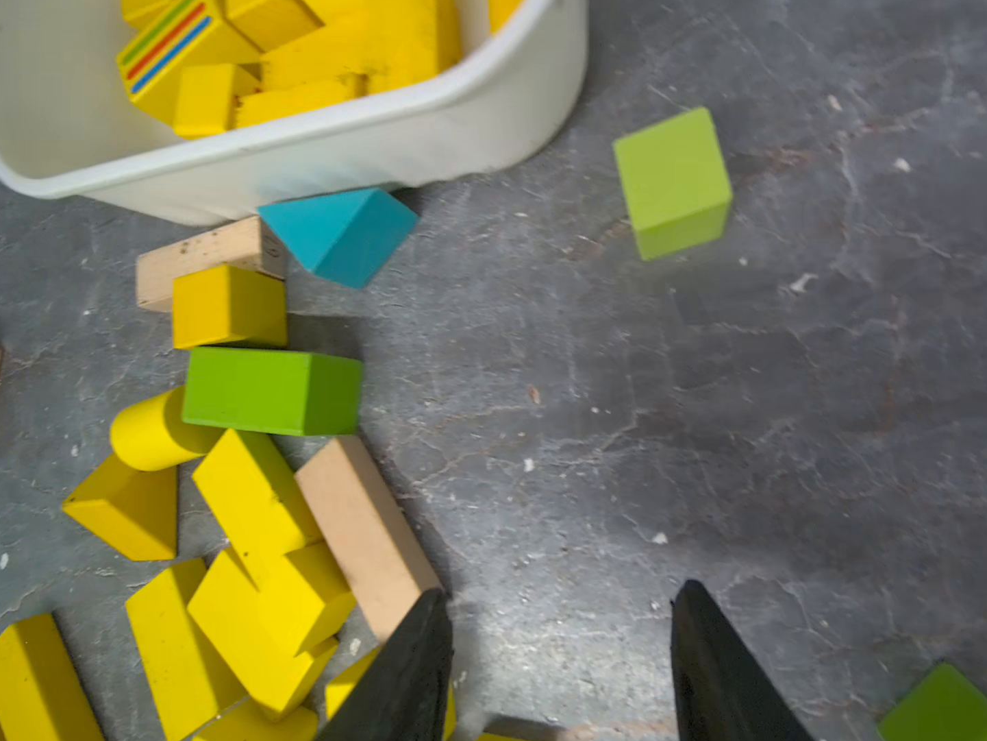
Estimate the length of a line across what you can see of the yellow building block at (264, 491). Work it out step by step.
Real size: about 3.5 cm
Opposite edges: (217, 519), (292, 476)
Size in the image = sqrt((292 - 217)^2 + (519 - 476)^2) = 86 px
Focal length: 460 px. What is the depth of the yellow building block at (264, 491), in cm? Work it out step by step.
Depth = focal length * real size / size in the image = 460 * 3.5 / 86 = 18.7 cm
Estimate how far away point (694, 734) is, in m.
0.077
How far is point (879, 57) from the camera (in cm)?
15.9
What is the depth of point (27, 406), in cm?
25.5
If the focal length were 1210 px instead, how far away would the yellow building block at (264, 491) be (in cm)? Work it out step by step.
Depth = focal length * real size / size in the image = 1210 * 3.5 / 86 = 49.2 cm
